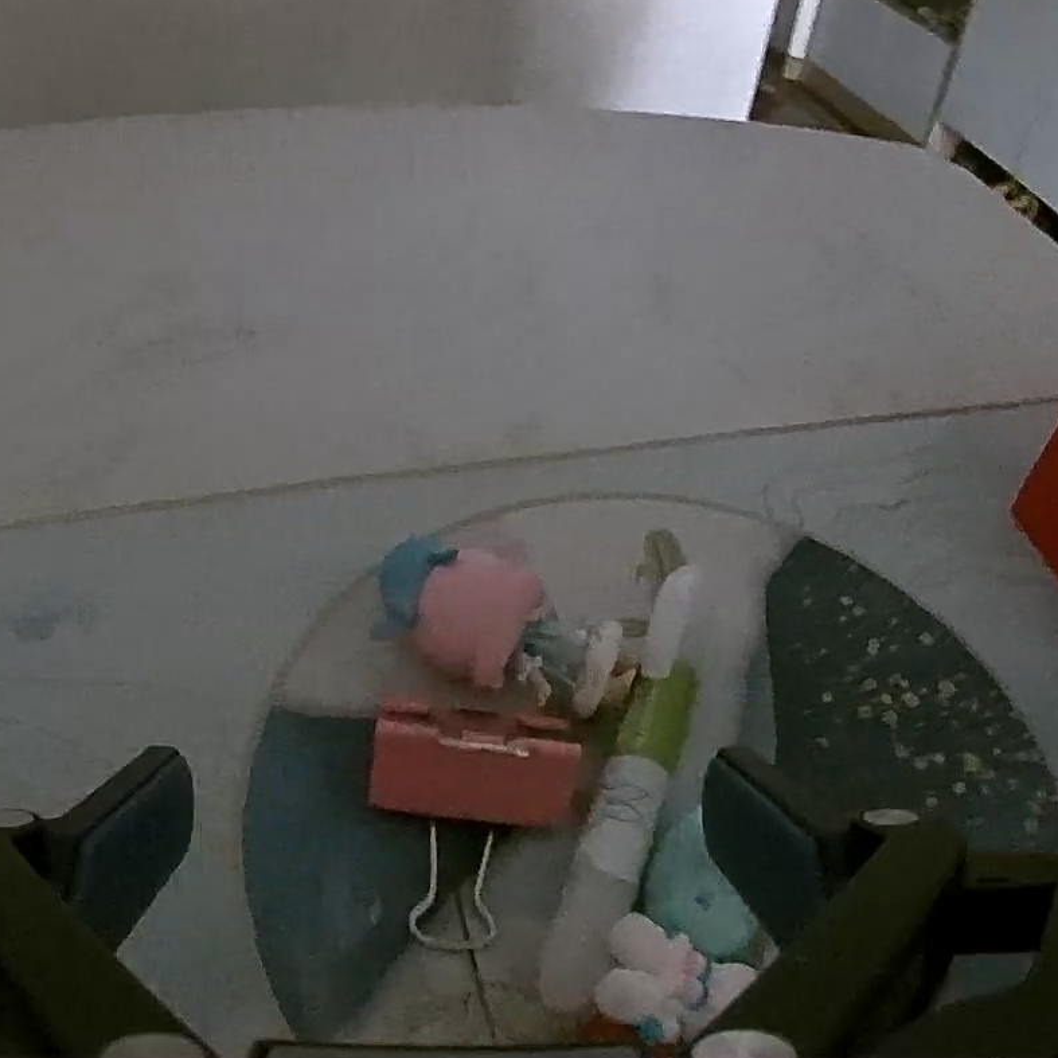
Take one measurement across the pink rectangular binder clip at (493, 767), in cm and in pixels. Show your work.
Real size ≈ 5.0 cm
Edge pixels: (372, 755), (582, 777)
Size in pixels = sqrt((582 - 372)^2 + (777 - 755)^2) = 211 px
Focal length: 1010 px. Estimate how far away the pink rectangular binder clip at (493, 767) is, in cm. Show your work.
Distance from the camera = focal length * real size / size in pixels = 1010 * 5.0 / 211 = 23.9 cm
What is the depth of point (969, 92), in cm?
218.6
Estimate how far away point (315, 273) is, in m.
0.41
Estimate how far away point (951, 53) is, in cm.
222.0
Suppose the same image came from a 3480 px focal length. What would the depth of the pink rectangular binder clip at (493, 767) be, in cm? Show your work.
Distance from the camera = focal length * real size / size in pixels = 3480 * 5.0 / 211 = 82.5 cm
